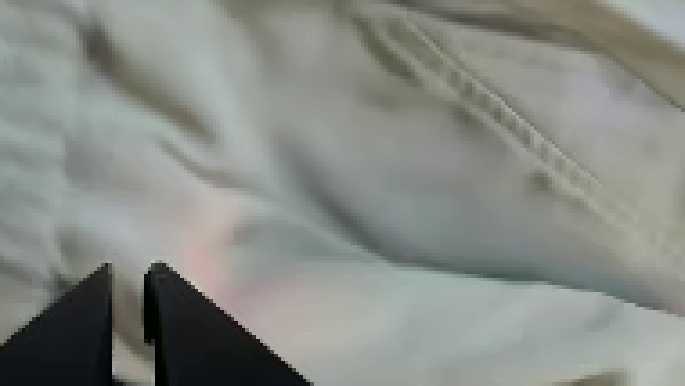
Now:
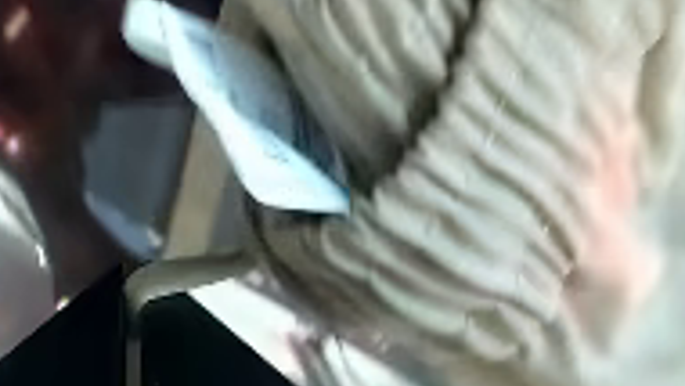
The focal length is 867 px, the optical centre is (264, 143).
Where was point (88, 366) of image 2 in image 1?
on the gripper
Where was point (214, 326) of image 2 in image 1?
on the gripper
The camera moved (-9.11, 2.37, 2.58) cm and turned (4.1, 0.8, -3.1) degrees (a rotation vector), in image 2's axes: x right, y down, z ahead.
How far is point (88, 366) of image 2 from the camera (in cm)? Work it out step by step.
Match in image 1: it moves with the camera, so can't triangulate
Depth by eye ≈ 11.7 cm
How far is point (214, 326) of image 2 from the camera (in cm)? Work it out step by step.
Match in image 1: it moves with the camera, so can't triangulate
Depth by eye ≈ 13.1 cm
